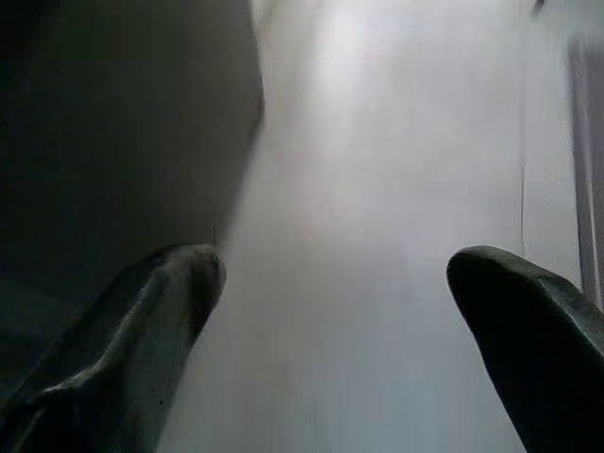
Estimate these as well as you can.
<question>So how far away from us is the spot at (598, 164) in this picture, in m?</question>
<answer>0.838</answer>
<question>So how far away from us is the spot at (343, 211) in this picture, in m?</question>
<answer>0.810</answer>
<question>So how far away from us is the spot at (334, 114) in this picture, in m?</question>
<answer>0.897</answer>
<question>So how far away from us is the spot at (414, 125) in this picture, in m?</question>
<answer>0.880</answer>
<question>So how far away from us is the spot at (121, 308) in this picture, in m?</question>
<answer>0.065</answer>
